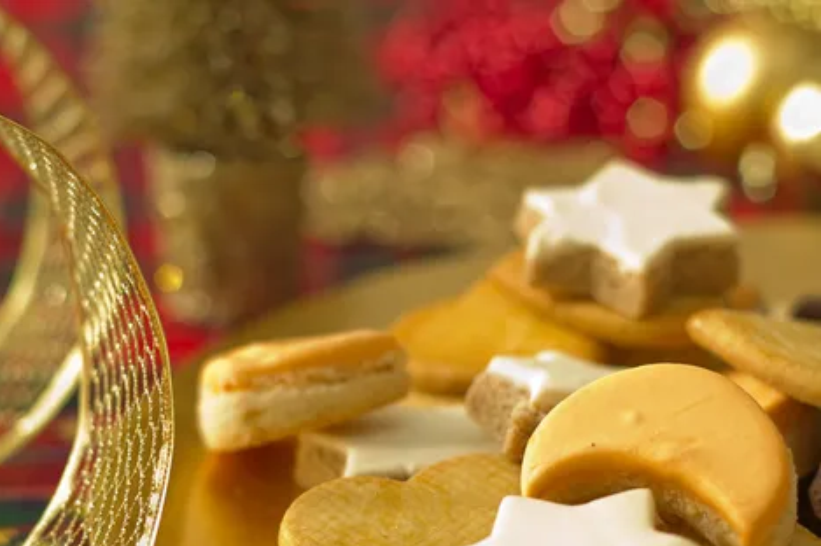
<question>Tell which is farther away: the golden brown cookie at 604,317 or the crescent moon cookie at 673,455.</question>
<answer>The golden brown cookie.</answer>
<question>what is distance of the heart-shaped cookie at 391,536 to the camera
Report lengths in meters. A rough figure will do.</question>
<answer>0.37 m.</answer>
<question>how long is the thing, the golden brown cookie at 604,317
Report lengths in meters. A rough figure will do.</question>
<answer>0.05 m.</answer>
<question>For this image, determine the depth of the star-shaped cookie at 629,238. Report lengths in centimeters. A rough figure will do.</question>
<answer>43 cm.</answer>
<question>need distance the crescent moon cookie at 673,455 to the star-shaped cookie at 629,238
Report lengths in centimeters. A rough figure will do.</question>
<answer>9 cm.</answer>
